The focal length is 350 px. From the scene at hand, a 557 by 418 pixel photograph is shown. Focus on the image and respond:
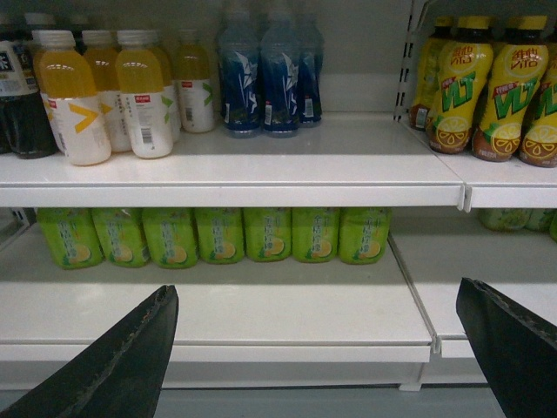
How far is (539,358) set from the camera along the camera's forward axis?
0.240 ft

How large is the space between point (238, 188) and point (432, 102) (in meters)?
0.43

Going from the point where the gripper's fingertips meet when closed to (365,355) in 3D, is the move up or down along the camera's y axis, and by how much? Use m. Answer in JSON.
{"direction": "down", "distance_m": 0.210}

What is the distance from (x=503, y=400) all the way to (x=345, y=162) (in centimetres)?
48.4

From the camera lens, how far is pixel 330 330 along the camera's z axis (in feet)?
1.95

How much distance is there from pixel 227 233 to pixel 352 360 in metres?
0.32

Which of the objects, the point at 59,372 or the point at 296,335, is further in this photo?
the point at 296,335

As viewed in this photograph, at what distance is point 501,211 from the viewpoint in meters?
0.81

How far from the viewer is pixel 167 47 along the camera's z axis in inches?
24.49

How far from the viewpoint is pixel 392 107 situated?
76.2 centimetres

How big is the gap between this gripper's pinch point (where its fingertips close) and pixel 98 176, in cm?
49.3

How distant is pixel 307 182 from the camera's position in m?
0.49

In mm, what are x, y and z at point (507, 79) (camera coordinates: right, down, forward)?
(316, -191, 491)

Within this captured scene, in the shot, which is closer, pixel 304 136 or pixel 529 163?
pixel 529 163

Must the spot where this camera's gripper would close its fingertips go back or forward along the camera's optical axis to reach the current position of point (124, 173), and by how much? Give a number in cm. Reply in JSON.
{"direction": "forward", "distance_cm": 40.6}

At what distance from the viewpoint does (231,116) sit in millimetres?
637

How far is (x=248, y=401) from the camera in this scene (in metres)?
0.67

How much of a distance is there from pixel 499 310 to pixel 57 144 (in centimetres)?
66.7

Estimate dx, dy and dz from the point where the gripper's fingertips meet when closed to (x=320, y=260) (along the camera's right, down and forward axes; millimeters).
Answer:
(67, 72, 629)

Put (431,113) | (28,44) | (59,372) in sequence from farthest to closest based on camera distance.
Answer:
1. (431,113)
2. (28,44)
3. (59,372)

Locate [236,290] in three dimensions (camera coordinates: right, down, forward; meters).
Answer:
(-0.091, 0.143, 0.665)

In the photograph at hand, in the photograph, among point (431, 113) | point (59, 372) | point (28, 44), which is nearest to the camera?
point (59, 372)

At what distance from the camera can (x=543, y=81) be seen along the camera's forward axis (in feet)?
1.63

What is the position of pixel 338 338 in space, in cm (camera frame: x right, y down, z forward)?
(8.9, 20.4, 57.9)

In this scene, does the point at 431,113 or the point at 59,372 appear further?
the point at 431,113

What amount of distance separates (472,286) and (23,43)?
65.5 centimetres

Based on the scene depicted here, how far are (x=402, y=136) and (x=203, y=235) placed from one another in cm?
43.0
